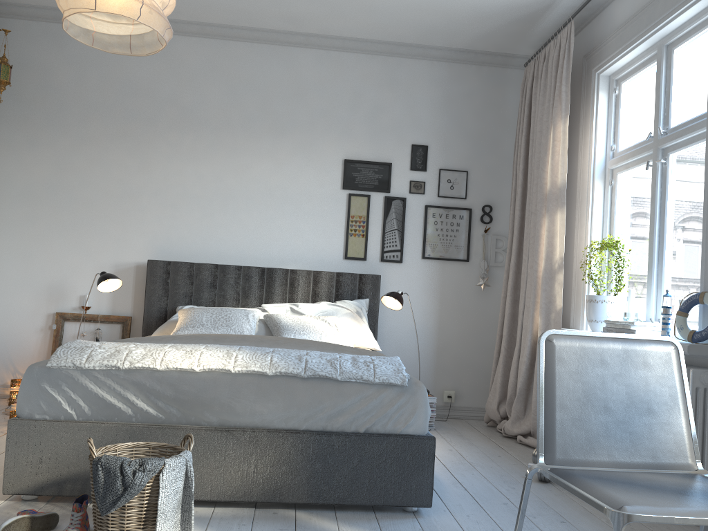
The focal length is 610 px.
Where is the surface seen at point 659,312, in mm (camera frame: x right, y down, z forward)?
(1593, 188, 3192)

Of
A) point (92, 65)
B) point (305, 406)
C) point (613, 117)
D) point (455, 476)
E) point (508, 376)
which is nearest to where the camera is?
point (305, 406)

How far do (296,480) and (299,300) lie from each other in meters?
2.15

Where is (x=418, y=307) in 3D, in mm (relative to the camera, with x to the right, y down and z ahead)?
(495, 234, 4698)

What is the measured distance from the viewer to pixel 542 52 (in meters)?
4.23

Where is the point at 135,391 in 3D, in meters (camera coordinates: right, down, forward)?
(-0.84, 0.44, 2.35)

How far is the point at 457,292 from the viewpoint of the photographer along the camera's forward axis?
473cm

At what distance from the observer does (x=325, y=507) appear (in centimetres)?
249

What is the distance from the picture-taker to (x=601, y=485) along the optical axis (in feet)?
4.62

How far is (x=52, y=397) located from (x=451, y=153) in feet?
11.2

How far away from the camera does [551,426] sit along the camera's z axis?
1635 mm

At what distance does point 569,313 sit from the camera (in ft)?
13.2

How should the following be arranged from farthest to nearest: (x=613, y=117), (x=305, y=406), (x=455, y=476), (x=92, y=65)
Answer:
(x=92, y=65), (x=613, y=117), (x=455, y=476), (x=305, y=406)

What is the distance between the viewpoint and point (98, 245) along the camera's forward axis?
4.49 meters

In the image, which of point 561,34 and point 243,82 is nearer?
point 561,34

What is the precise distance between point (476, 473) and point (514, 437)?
3.32 feet

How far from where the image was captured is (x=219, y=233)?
458 centimetres

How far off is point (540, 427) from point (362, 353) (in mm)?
1685

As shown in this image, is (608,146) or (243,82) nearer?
(608,146)

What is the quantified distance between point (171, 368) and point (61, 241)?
8.48 feet

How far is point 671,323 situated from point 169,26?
8.92 ft

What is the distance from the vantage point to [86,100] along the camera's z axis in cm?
452

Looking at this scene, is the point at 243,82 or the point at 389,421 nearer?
the point at 389,421
